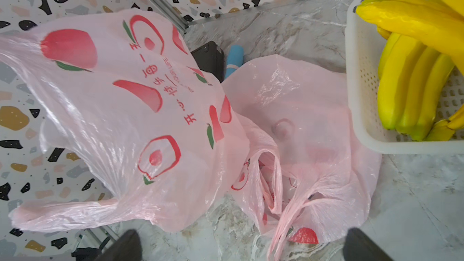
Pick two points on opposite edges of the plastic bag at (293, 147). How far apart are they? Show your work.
Physical size ≈ 37.0 cm
Opposite edges: (254, 59), (335, 240)
Apparent size = √((335 − 254)² + (240 − 59)²) = 198 px
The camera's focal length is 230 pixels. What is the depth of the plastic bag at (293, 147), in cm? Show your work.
Depth = focal length × physical size ÷ apparent size = 230 × 37.0 ÷ 198 = 43.0 cm
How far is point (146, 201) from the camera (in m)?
0.25
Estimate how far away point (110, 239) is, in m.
0.66
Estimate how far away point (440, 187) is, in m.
0.32
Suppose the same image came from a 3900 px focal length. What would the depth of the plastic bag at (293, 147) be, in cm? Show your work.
Depth = focal length × physical size ÷ apparent size = 3900 × 37.0 ÷ 198 = 728.8 cm
